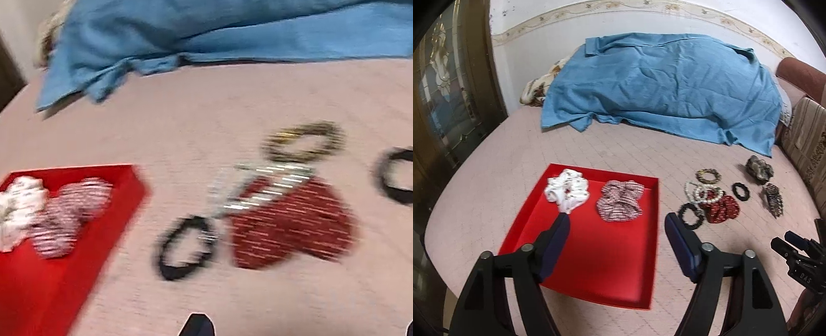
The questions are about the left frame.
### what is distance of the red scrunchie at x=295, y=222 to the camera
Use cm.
Roughly 23.4 cm.

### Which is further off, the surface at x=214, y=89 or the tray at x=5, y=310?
The surface at x=214, y=89.

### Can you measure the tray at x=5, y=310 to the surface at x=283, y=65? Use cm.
Roughly 41.6 cm.

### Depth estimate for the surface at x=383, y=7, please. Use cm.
Roughly 43.4 cm.

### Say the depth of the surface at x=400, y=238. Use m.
Roughly 0.220 m.

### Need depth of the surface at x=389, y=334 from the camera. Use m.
Roughly 0.175 m.

